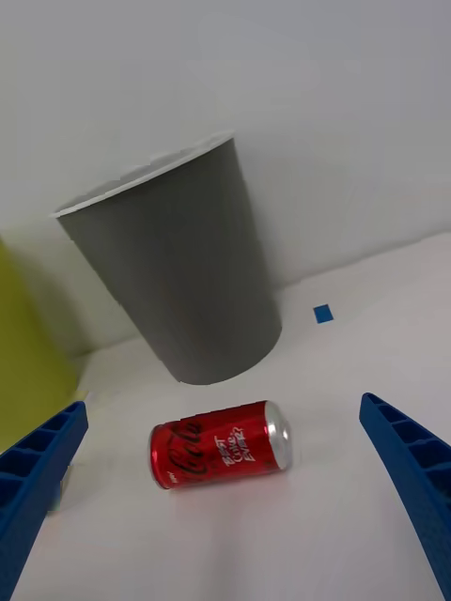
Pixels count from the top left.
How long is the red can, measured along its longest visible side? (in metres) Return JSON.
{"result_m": 0.116}
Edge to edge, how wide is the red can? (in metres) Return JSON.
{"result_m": 0.054}
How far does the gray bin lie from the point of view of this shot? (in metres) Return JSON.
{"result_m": 0.347}
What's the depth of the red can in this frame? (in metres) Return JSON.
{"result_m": 0.272}
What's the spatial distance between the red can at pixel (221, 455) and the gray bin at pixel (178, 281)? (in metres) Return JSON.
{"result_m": 0.158}
